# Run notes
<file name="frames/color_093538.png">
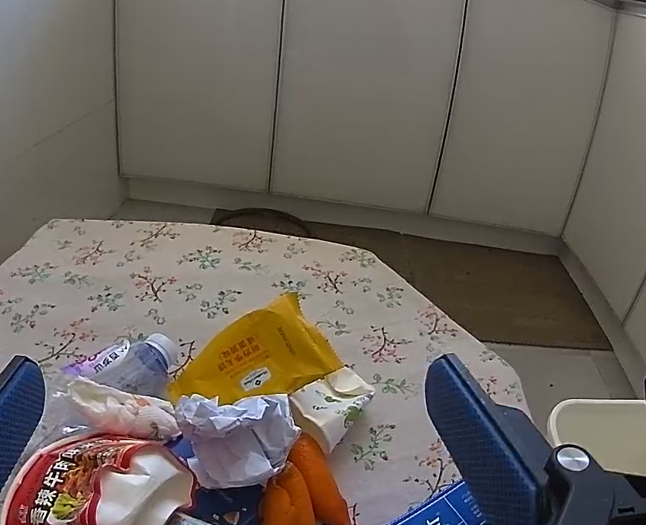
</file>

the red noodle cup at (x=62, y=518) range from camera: 194 mm.
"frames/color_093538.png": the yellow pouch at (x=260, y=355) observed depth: 363 mm.
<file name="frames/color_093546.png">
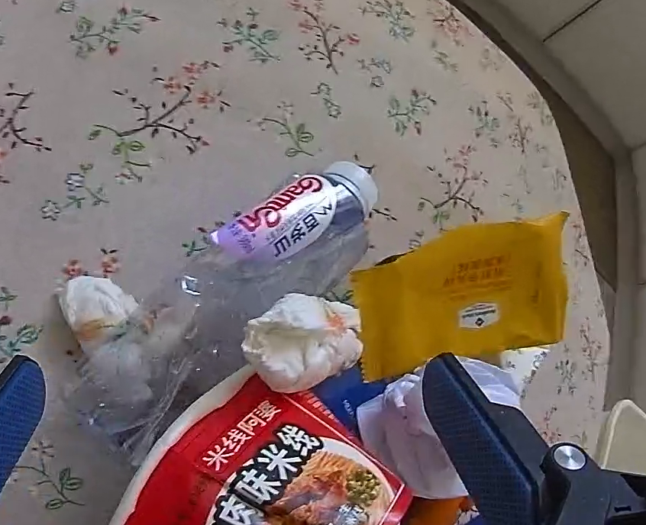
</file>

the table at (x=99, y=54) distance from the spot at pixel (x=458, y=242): 213 mm.
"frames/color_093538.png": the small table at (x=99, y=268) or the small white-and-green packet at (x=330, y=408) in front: The small white-and-green packet.
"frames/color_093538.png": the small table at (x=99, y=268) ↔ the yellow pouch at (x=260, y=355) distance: 259 mm.
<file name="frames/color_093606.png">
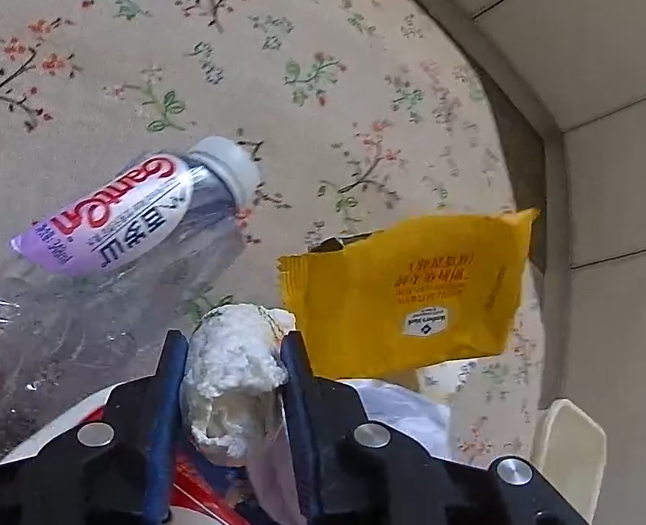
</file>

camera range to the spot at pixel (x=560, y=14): 787 mm.
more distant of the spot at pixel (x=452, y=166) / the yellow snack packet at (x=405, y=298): The spot at pixel (x=452, y=166).
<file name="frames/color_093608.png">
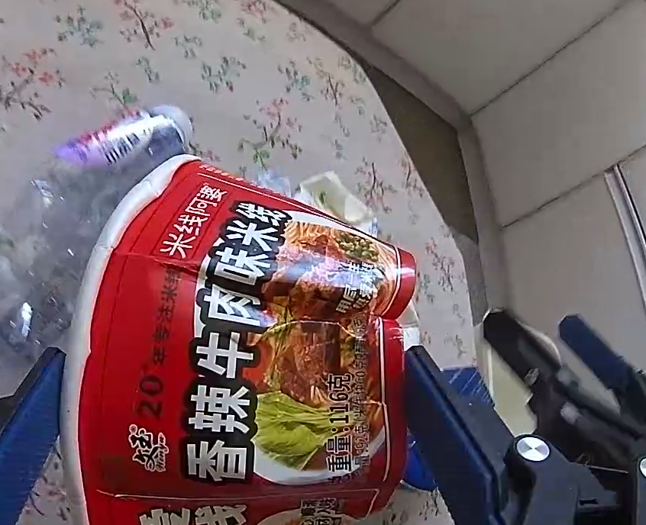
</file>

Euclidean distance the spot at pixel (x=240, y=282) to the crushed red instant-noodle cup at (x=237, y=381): 23 mm.
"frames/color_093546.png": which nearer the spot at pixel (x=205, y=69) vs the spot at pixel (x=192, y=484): The spot at pixel (x=192, y=484).
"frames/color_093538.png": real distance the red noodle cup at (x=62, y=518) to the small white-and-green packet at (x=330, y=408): 215 mm.
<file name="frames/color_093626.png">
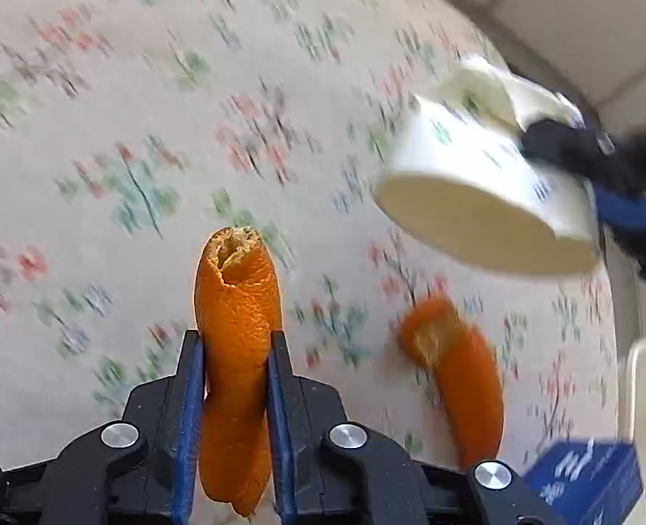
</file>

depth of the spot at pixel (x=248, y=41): 235 mm.
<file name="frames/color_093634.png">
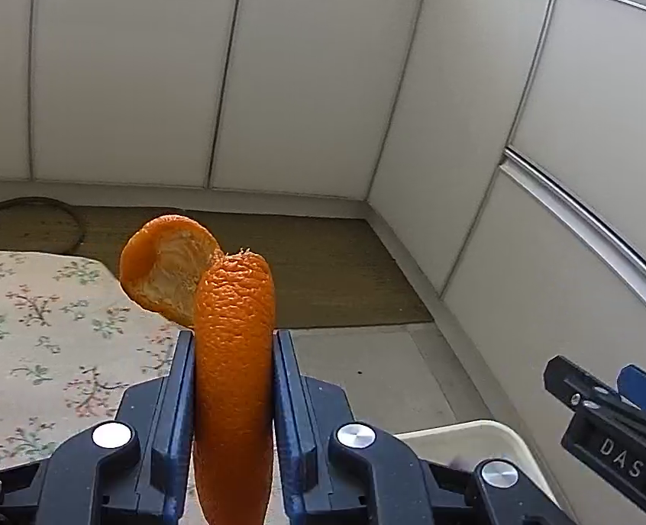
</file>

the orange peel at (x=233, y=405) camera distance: 101 mm.
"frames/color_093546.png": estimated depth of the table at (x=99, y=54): 216 mm.
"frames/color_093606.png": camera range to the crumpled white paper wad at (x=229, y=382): 99 mm.
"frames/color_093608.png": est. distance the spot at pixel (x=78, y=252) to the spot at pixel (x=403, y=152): 409 mm.
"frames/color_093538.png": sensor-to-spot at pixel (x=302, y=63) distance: 982 mm.
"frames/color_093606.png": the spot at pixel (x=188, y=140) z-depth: 207 mm.
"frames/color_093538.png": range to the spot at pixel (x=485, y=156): 1086 mm.
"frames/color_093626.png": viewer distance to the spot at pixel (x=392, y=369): 215 mm.
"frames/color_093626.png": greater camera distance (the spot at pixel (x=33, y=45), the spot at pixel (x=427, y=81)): The spot at pixel (x=427, y=81).
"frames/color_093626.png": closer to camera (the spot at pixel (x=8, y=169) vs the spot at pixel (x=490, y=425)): The spot at pixel (x=8, y=169).
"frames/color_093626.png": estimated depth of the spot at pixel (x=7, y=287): 142 mm.
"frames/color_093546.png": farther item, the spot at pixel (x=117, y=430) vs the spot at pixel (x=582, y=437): The spot at pixel (x=582, y=437).
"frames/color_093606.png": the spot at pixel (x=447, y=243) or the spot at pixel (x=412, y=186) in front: The spot at pixel (x=447, y=243).
